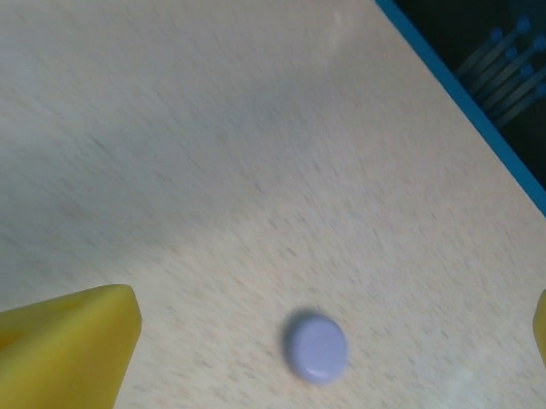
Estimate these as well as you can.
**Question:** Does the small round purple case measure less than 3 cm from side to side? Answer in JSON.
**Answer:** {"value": false}

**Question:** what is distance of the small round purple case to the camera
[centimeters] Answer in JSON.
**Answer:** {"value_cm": 30.5}

